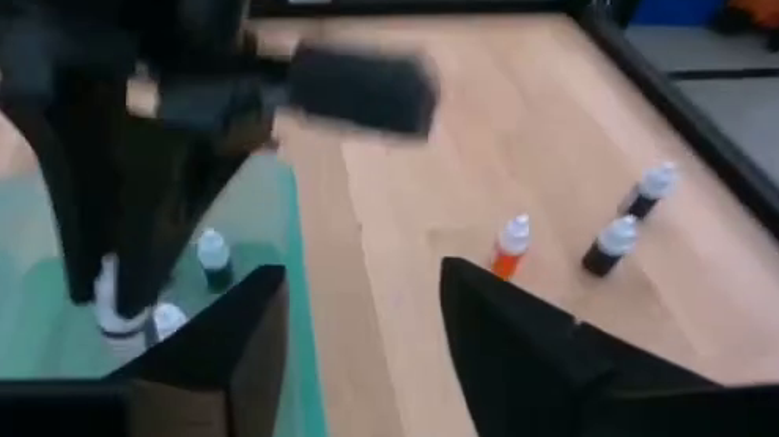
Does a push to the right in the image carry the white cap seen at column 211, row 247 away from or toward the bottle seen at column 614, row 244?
Toward.
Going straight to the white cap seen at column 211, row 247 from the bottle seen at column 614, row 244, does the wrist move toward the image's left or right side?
Left.
